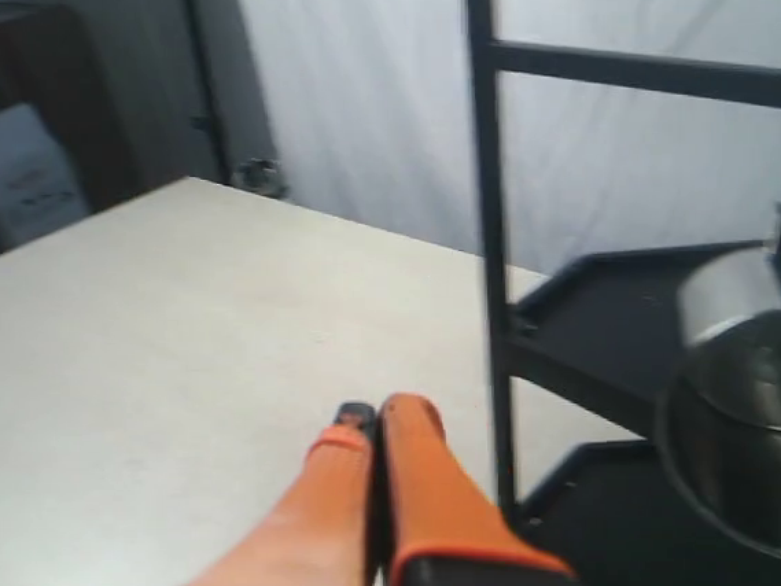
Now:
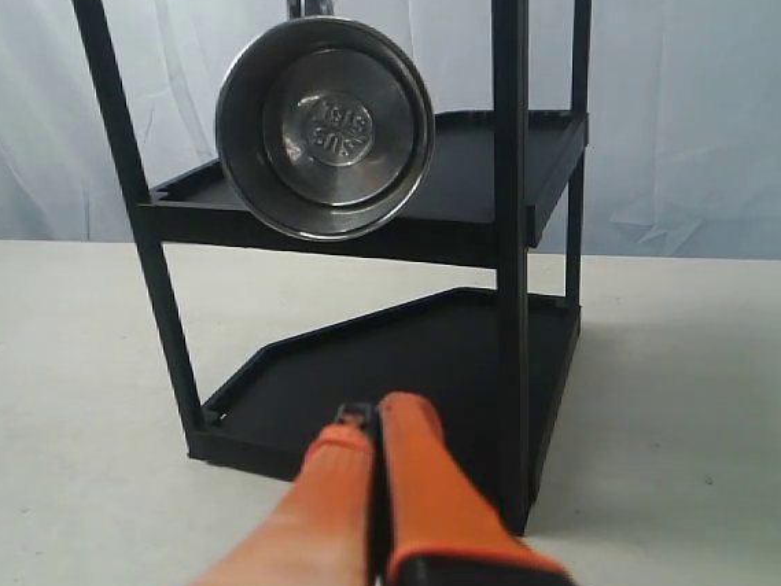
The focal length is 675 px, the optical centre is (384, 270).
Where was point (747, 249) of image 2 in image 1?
out of view
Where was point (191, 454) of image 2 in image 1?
hidden
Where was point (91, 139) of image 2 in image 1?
[415, 128]
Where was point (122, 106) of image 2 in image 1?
[506, 241]
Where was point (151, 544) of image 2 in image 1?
out of view
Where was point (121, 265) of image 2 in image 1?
[424, 271]
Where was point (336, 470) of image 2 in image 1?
on the gripper
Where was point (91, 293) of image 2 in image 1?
[396, 300]
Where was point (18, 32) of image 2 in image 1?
[370, 17]
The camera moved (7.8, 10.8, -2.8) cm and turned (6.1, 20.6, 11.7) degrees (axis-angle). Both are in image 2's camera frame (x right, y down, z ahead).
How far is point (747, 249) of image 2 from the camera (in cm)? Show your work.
Match in image 1: out of view, so can't triangulate
Estimated depth ≈ 72.8 cm
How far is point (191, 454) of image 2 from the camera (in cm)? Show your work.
Match in image 1: hidden, so can't triangulate
Estimated depth ≈ 45.0 cm
